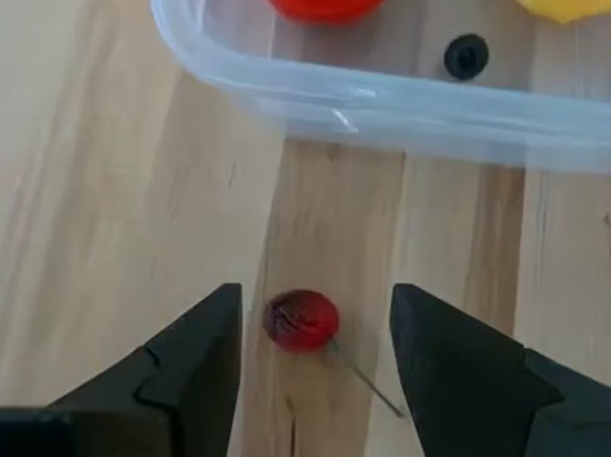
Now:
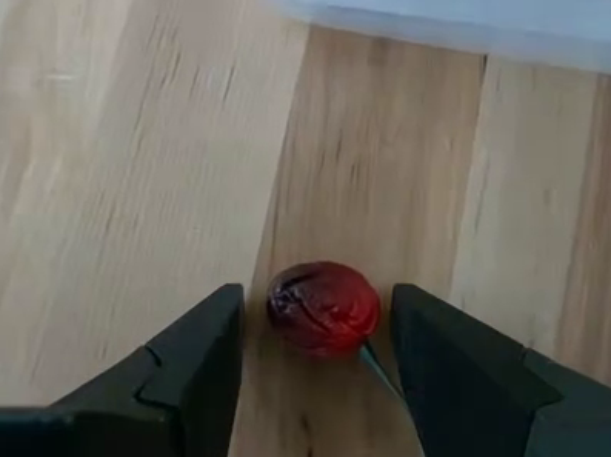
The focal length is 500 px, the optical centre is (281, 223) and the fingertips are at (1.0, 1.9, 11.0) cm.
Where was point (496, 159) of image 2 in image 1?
[414, 217]
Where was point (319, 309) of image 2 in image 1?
[297, 319]
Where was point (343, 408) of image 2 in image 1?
[315, 388]
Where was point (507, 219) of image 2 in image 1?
[423, 256]
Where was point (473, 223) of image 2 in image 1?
[401, 258]
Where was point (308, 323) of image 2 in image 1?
[290, 329]
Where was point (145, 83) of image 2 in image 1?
[175, 176]
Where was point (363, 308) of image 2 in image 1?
[328, 317]
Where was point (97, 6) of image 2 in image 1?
[142, 124]
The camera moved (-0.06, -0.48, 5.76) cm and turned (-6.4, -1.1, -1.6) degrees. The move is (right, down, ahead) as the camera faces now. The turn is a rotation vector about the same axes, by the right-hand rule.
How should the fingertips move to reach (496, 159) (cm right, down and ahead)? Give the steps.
In image 1: (414, 217)
Lens distortion: small
Without the rotation = (414, 217) rotated by (6.4, 1.1, 1.6) degrees = (426, 165)
Parallax in x = 426 - 496 = -70 px
Pixels from centre = 426 - 281 = 145 px
Depth = (focal length * move right - pixels from centre * move ahead) / parallax = (500 * (-0.06) - 145 * 5.76) / (-70) = (-30 - 835.2) / (-70) = -865.2 / (-70) = 12.4 cm
Right of the camera = (x - centre x) * depth / focal length = (496 - 281) * 12.4 / 500 = 5.3 cm
Down from the camera = (y - centre y) * depth / focal length = (159 - 223) * 12.4 / 500 = -1.6 cm
Offset = (right, down, depth) - fingertips = (5.3, -1.6, 12.4) - (1.0, 1.9, 11.0) = (4.3, -3.5, 1.4) cm
Is that point where the fingertips would close? no
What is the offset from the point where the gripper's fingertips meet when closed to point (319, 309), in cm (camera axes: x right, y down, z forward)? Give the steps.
In image 1: (297, 319)
Lens distortion: small
Without the rotation = (297, 319) rotated by (6.4, 1.1, 1.6) degrees = (304, 263)
Parallax in y = 263 - 309 = -46 px
Pixels from centre = 263 - 223 = 40 px
Depth = (focal length * move down - pixels from centre * move ahead) / parallax = (500 * (-0.48) - 40 * 5.76) / (-46) = (-240 - 230.4) / (-46) = -470.4 / (-46) = 10.2 cm
Right of the camera = (x - centre x) * depth / focal length = (319 - 281) * 10.2 / 500 = 0.8 cm
Down from the camera = (y - centre y) * depth / focal length = (309 - 223) * 10.2 / 500 = 1.8 cm
Offset = (right, down, depth) - fingertips = (0.8, 1.8, 10.2) - (1.0, 1.9, 11.0) = (-0.2, -0.1, -0.8) cm
Is that point where the fingertips would close? yes
